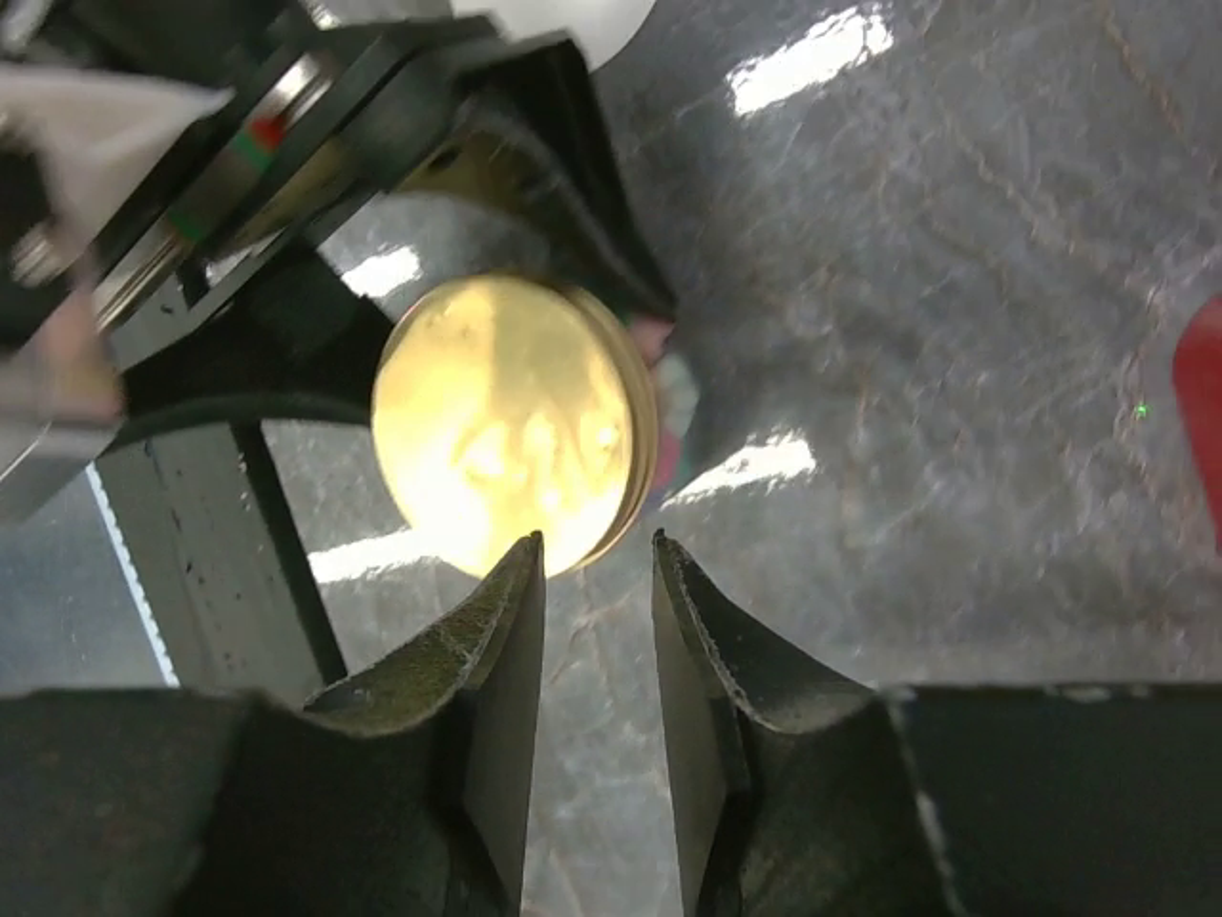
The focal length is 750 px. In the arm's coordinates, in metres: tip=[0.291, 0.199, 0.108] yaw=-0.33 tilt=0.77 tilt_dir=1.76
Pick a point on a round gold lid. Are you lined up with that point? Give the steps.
Round gold lid: at (503, 411)
Going straight down, the gripper lands at: (737, 462)
Gap right in the image ≈ -0.044 m
Gap up in the image ≈ 0.023 m
Image right, in the arm's axes = (cos(yaw), sin(yaw)) = (cos(-0.33), sin(-0.33)) = (0.946, -0.324)
Image up, in the arm's axes = (-sin(yaw), cos(yaw)) = (0.324, 0.946)
Move = gap right × image right + gap up × image up = -0.044 × (0.946, -0.324) + 0.023 × (0.324, 0.946) = (-0.034, 0.036) m
Target = tip + move = (0.291, 0.199) + (-0.034, 0.036) = (0.257, 0.235) m
Distance to move = √((-0.034)² + 0.036²) = 0.050 m
Lined up (within 0.02 m)? 0.050 ≥ 0.02, so no
